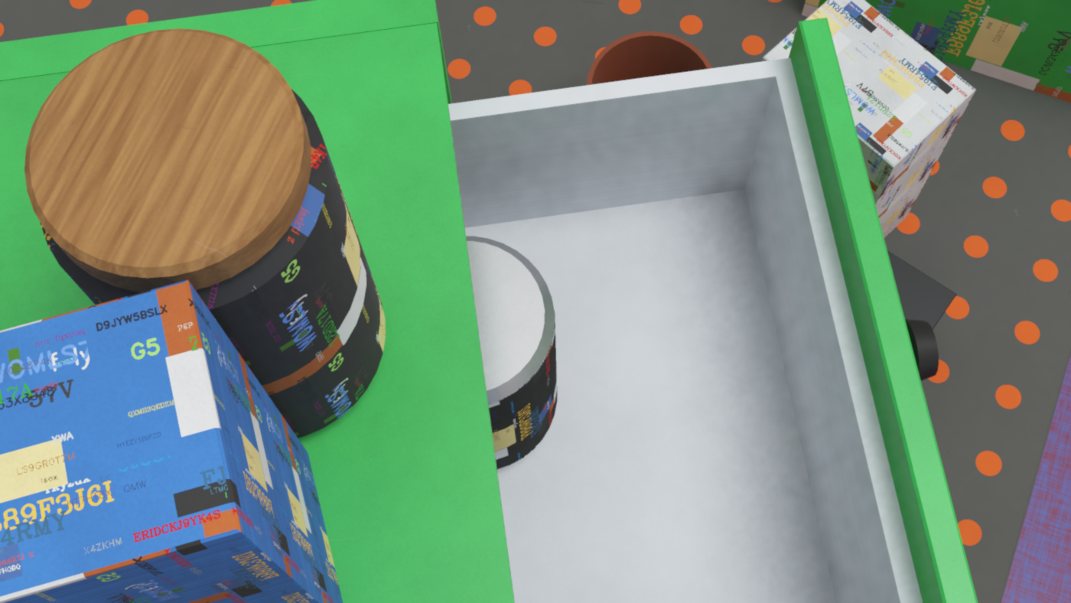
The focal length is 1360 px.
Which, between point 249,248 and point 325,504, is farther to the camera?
point 325,504

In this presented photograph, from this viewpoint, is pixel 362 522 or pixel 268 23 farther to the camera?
pixel 268 23

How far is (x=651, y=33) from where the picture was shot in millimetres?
820

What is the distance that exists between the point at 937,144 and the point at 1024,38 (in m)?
0.154

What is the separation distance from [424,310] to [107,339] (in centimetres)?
18.4

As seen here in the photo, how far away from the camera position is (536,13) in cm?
93.1

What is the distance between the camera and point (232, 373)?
355 millimetres

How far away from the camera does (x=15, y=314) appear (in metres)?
0.498

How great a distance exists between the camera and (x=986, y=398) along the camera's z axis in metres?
0.823

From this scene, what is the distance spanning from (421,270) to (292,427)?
0.079 m

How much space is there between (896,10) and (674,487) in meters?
0.411

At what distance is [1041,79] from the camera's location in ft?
2.905

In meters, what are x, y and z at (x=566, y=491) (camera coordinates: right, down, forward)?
(0.014, 0.088, 0.627)

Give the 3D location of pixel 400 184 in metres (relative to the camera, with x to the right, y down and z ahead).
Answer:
(-0.051, -0.045, 0.514)

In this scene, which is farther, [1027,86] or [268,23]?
[1027,86]

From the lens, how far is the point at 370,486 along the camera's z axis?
0.471 meters

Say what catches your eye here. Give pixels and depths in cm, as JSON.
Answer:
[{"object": "jar", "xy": [211, 209], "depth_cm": 34.4}]

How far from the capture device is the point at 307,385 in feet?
1.420
